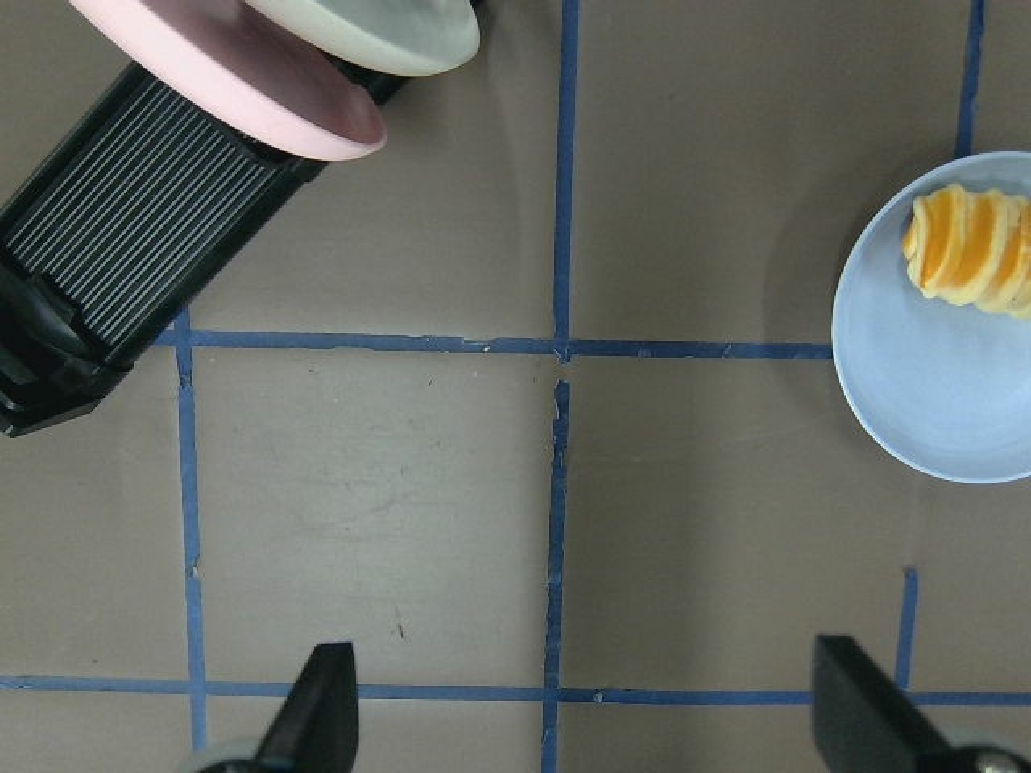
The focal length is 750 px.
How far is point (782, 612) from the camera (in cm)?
51.4
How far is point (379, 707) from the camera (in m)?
0.519
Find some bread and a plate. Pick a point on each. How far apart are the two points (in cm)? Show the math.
Bread: at (968, 240), depth ≈ 44.7 cm
Plate: at (931, 371), depth ≈ 48.2 cm
Offset across the image ≈ 7.7 cm
Depth offset = 48.2 - 44.7 = 3.5 cm
Distance = √(offset across the image² + depth offset²) = √(7.7² + 3.5²) = 8.5 cm
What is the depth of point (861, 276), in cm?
46.5
